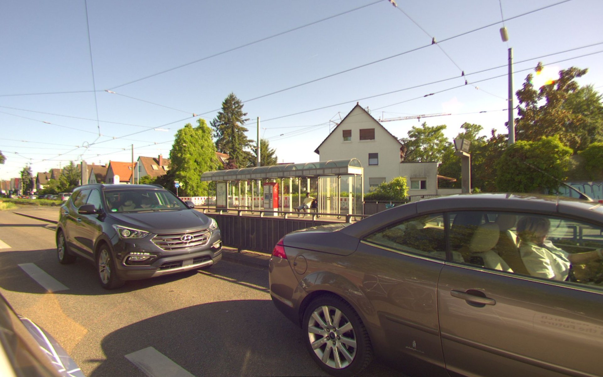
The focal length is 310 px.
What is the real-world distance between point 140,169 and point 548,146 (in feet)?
239

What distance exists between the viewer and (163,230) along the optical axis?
188 inches

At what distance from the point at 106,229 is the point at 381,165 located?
33277mm

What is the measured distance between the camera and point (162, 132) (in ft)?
120

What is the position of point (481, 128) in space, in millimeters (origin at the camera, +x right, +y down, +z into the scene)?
(24695, -7704, 41981)

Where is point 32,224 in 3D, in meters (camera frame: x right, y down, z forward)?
(-14.06, 1.89, 16.68)

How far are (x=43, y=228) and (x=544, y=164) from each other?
2624 centimetres

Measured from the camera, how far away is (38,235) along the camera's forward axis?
37.8ft

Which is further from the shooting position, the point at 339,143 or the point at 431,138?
the point at 431,138

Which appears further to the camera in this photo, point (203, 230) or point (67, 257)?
point (67, 257)

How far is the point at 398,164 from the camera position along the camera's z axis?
35.0 metres

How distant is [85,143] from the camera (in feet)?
80.5

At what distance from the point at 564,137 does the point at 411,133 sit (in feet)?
112

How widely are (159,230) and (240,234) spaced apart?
7.98 feet

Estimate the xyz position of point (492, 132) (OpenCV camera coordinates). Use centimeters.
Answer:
(1547, -419, 2471)

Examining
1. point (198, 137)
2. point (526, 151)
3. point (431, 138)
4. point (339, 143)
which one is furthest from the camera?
point (431, 138)

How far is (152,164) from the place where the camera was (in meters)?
73.1

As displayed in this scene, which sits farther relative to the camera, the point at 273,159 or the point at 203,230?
the point at 273,159

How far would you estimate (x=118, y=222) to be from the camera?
479 centimetres

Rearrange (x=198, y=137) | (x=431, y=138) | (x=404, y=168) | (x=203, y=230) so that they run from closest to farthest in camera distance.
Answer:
1. (x=203, y=230)
2. (x=404, y=168)
3. (x=198, y=137)
4. (x=431, y=138)

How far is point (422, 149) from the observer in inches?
2295

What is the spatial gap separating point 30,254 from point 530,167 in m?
23.7

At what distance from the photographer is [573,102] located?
38.3m
